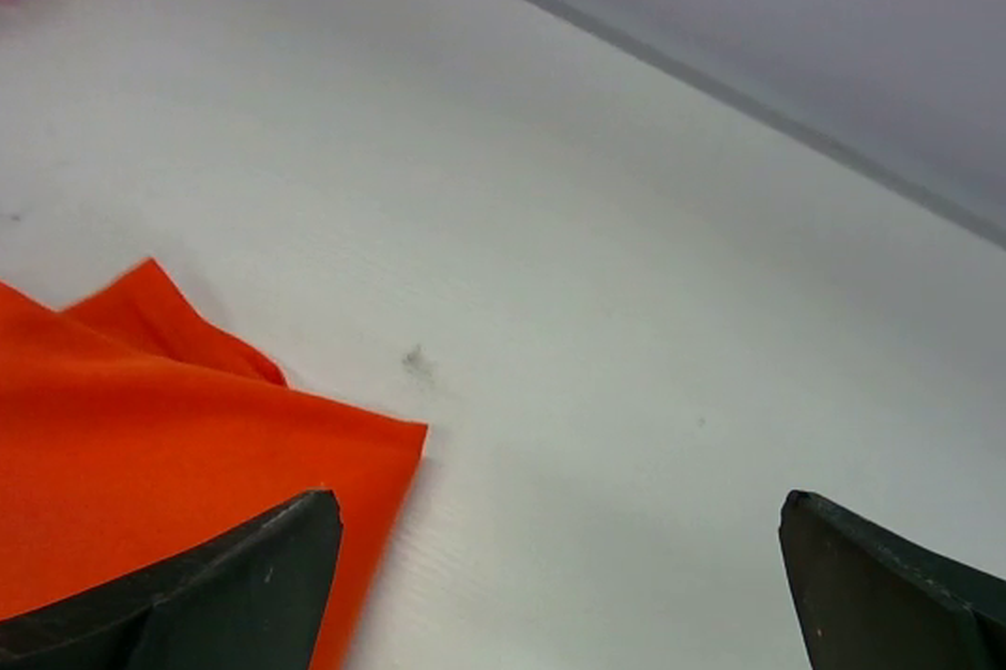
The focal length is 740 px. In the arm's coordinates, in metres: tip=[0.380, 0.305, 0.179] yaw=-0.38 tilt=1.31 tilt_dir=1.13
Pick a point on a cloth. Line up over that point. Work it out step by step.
Cloth: pixel (130, 430)
Going straight down, the gripper lands at: (465, 634)
Offset right in the image ≈ -0.125 m
Offset up in the image ≈ 0.056 m
Image right, in the arm's axes = (cos(yaw), sin(yaw)) = (cos(-0.38), sin(-0.38)) = (0.929, -0.371)
Image up, in the arm's axes = (-sin(yaw), cos(yaw)) = (0.371, 0.929)
Move = offset right * image right + offset up * image up = -0.125 * (0.929, -0.371) + 0.056 * (0.371, 0.929) = (-0.095, 0.098) m
Target = tip + move = (0.380, 0.305) + (-0.095, 0.098) = (0.285, 0.403) m
Length of the move = sqrt((-0.095)^2 + 0.098^2) = 0.136 m
Already lined up (within 0.02 m)? 0.136 >= 0.02, so no
